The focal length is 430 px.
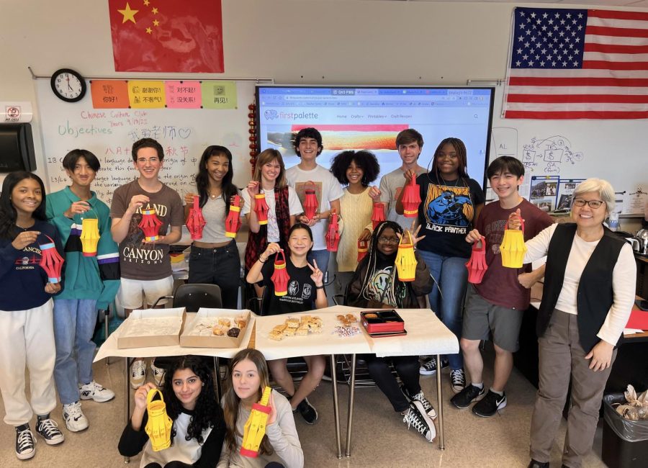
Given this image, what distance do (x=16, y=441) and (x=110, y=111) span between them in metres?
2.76

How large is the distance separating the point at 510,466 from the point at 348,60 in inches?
140

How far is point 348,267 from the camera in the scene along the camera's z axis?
3725 millimetres

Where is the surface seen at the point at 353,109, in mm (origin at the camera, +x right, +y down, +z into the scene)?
(283, -1214, 4152)

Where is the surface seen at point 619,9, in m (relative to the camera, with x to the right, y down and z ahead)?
(3.02, -2.30, 4.37)

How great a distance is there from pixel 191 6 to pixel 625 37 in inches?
172

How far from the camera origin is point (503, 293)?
2.76 metres

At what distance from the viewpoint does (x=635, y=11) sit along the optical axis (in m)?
4.40

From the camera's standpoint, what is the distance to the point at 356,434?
2799 millimetres

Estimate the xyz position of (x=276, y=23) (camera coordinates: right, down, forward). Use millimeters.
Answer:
(-442, -1973, 4004)

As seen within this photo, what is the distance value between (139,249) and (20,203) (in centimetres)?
77

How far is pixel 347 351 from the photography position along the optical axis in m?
2.32

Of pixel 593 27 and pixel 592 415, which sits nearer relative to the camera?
pixel 592 415

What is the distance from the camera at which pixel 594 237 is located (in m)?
2.19

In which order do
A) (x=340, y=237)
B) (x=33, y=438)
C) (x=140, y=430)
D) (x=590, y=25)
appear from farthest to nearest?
(x=590, y=25)
(x=340, y=237)
(x=33, y=438)
(x=140, y=430)

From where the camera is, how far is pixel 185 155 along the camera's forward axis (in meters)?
4.15

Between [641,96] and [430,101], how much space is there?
2390mm

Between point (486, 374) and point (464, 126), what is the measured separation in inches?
92.7

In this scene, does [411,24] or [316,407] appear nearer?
[316,407]

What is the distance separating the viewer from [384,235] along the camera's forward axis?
300 cm

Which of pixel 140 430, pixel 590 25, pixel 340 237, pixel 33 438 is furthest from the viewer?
pixel 590 25

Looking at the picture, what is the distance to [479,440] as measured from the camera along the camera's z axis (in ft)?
8.95

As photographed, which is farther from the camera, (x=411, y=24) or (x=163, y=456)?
(x=411, y=24)
